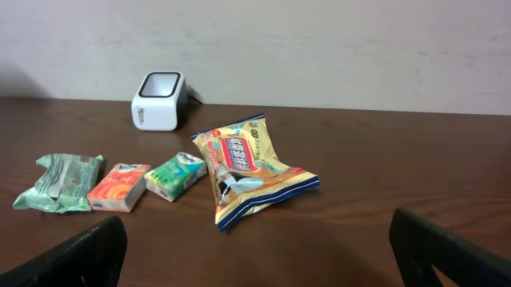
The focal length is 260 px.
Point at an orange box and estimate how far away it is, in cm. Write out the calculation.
Location: (114, 195)
Edge pixels: (96, 185), (144, 188)
Apparent size = √((144 - 96)² + (188 - 185)²) = 48 px
Real size ≈ 5.9 cm
Depth = focal length · real size / apparent size = 260 · 5.9 / 48 = 32.0 cm
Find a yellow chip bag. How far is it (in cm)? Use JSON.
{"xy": [254, 182], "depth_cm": 29.4}
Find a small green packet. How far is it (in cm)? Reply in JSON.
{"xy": [57, 195], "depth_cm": 30.7}
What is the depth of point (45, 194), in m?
0.302
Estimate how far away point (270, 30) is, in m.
0.527
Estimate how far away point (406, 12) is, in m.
0.485
